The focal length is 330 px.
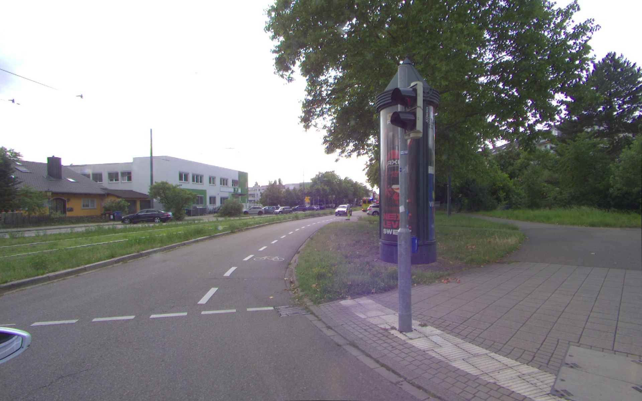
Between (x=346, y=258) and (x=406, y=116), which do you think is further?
(x=346, y=258)

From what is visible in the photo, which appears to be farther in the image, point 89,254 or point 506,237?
point 506,237

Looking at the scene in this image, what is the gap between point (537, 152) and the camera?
1455 cm

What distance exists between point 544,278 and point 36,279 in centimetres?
1031

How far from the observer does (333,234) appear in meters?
15.3

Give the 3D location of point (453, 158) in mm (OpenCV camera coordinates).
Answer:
(8703, -3017, 21543)

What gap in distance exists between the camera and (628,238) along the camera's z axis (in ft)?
45.8

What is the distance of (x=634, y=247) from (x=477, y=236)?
196 inches

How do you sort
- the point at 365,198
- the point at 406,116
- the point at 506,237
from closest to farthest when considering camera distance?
the point at 406,116 → the point at 506,237 → the point at 365,198

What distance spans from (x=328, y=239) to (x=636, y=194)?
90.5 ft

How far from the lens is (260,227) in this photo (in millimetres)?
21070

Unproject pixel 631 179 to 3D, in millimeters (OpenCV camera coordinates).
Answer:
(21638, -1786, 22876)

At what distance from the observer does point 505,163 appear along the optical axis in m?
63.4

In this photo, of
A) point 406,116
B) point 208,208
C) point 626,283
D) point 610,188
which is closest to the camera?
point 406,116

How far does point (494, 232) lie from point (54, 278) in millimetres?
16467

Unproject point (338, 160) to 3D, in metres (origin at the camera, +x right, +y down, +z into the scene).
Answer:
(1.29, -3.35, 24.82)

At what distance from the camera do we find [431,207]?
8.56 metres

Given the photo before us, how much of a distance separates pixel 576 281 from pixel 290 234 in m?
12.4

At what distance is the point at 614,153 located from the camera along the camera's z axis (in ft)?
108

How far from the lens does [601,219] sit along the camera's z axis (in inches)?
776

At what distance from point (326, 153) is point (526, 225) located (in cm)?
1432

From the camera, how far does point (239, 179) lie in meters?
75.9

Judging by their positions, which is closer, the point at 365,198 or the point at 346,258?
the point at 346,258
